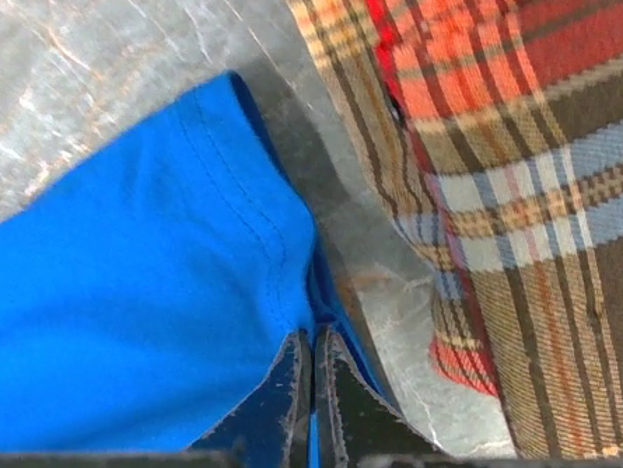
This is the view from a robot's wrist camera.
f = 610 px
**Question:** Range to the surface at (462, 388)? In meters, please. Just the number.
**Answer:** 0.182

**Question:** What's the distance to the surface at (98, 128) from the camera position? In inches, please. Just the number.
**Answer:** 7.7

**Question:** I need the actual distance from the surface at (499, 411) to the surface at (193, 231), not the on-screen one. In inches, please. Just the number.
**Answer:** 4.3

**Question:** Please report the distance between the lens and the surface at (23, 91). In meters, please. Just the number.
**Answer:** 0.199

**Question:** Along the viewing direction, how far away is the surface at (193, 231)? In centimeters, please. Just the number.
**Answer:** 18.8

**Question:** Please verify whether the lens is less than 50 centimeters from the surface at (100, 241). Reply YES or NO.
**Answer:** YES

